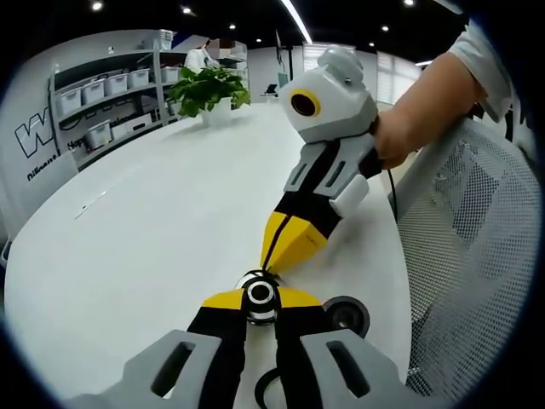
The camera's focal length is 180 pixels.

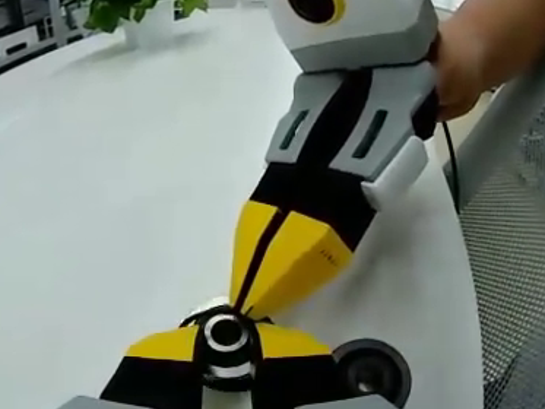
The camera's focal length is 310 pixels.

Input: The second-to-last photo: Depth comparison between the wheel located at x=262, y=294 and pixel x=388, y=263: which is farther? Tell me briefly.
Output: Pixel x=388, y=263 is deeper.
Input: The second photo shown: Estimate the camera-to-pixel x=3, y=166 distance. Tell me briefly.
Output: Somewhere near 25.2 cm.
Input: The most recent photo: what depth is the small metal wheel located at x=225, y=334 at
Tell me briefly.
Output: The camera is 12.5 cm from the small metal wheel located at x=225, y=334.
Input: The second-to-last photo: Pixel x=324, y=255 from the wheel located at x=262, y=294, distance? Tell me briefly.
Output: Somewhere around 8.0 cm.
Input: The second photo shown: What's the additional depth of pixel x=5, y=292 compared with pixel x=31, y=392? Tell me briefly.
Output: by 4.1 cm
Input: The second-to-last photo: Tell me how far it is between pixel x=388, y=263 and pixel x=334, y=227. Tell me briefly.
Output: It's about 9.5 cm.
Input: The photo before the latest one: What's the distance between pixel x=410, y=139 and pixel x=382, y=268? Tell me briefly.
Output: My estimate is 14.1 cm.
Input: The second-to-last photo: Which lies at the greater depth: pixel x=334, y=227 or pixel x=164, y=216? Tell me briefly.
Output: pixel x=164, y=216
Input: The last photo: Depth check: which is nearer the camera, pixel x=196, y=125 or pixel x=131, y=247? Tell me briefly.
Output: Going with pixel x=131, y=247.
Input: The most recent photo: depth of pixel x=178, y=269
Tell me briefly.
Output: 17.3 cm or so.
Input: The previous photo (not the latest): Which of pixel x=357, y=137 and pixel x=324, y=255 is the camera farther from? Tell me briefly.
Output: Pixel x=324, y=255 is farther.
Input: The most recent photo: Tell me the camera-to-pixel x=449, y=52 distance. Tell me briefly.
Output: 13.5 cm.
